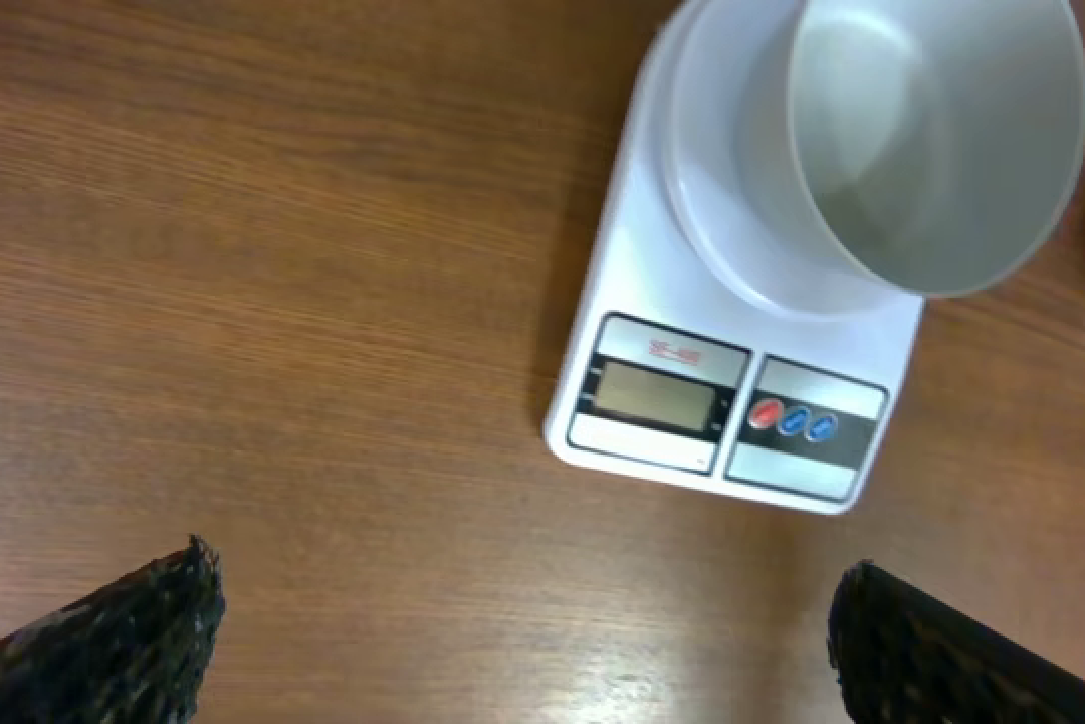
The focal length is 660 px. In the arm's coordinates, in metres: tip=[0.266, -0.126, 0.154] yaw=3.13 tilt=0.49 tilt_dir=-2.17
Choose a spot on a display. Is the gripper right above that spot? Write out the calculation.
Display: pixel (649, 395)
Where the gripper would land: (414, 425)
Gap right in the picture ≈ 0.091 m
Gap up in the picture ≈ 0.012 m
Picture right, in the arm's axes = (cos(yaw), sin(yaw)) = (cos(3.13), sin(3.13)) = (-1.000, 0.012)
Picture up, in the arm's axes = (-sin(yaw), cos(yaw)) = (-0.012, -1.000)
Move = gap right × picture right + gap up × picture up = 0.091 × (-1.000, 0.012) + 0.012 × (-0.012, -1.000) = (-0.091, -0.011) m
Target = tip + move = (0.266, -0.126) + (-0.091, -0.011) = (0.175, -0.137) m
Distance to move = √((-0.091)² + (-0.011)²) = 0.092 m
Lined up (within 0.02 m)? 0.092 ≥ 0.02, so no
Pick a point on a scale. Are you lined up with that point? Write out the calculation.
Scale: pixel (740, 348)
Where the gripper would land: (414, 425)
Gap right in the picture ≈ 0.130 m
Gap up in the picture ≈ 0.031 m
Picture right, in the arm's axes = (cos(yaw), sin(yaw)) = (cos(3.13), sin(3.13)) = (-1.000, 0.012)
Picture up, in the arm's axes = (-sin(yaw), cos(yaw)) = (-0.012, -1.000)
Move = gap right × picture right + gap up × picture up = 0.130 × (-1.000, 0.012) + 0.031 × (-0.012, -1.000) = (-0.130, -0.029) m
Target = tip + move = (0.266, -0.126) + (-0.130, -0.029) = (0.136, -0.155) m
Distance to move = √((-0.130)² + (-0.029)²) = 0.133 m
Lined up (within 0.02 m)? 0.133 ≥ 0.02, so no
